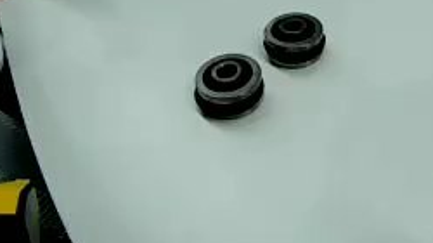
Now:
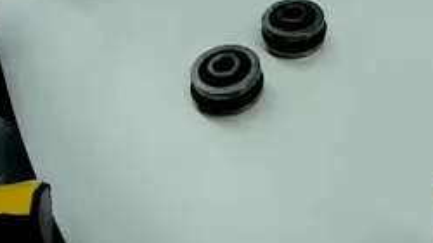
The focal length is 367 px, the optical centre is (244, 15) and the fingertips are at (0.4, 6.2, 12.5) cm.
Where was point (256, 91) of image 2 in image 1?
[257, 97]
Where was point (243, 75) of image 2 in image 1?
[244, 82]
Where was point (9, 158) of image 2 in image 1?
[16, 155]
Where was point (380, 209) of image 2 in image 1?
[376, 210]
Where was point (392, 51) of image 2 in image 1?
[389, 62]
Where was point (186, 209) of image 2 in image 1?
[186, 206]
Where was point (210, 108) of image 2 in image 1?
[212, 112]
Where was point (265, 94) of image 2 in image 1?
[266, 101]
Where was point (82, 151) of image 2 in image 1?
[83, 154]
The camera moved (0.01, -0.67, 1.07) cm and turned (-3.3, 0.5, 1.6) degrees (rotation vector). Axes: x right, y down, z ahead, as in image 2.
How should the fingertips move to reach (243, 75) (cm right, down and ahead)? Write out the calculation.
Same point in image 1: (244, 82)
Lens distortion: small
Without the rotation = (244, 82) rotated by (3.3, -0.5, -1.6) degrees = (242, 60)
Parallax in y = 60 - 75 = -15 px
Pixels from centre = 60 - 15 = 45 px
Depth = (focal length · move down - pixels from centre · move ahead) / parallax = (367 · (-0.67) - 45 · 1.07) / (-15) = (-245.89 - 48.15) / (-15) = -294.04 / (-15) = 19.6 cm
Right of the camera = (x - centre x) · depth / focal length = (243 - 244) · 19.6 / 367 = -0.1 cm
Down from the camera = (y - centre y) · depth / focal length = (75 - 15) · 19.6 / 367 = 3.2 cm
Offset = (right, down, depth) - fingertips = (-0.1, 3.2, 19.6) - (0.4, 6.2, 12.5) = (-0.5, -3.0, 7.1) cm
Between the fingers? no
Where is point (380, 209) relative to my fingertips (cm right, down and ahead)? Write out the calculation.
Same point in image 1: (376, 210)
Lens distortion: noticeable, but triangulation still works here
Without the rotation = (376, 210) rotated by (3.3, -0.5, -1.6) degrees = (374, 180)
Parallax in y = 180 - 209 = -29 px
Pixels from centre = 180 - 15 = 165 px
Depth = (focal length · move down - pixels from centre · move ahead) / parallax = (367 · (-0.67) - 165 · 1.07) / (-29) = (-245.89 - 176.55) / (-29) = -422.44 / (-29) = 14.6 cm
Right of the camera ≈ 6.3 cm
Down from the camera ≈ 9.0 cm
Offset = (right, down, depth) - fingertips = (6.3, 9.0, 14.6) - (0.4, 6.2, 12.5) = (5.9, 2.8, 2.1) cm
Between the fingers? no
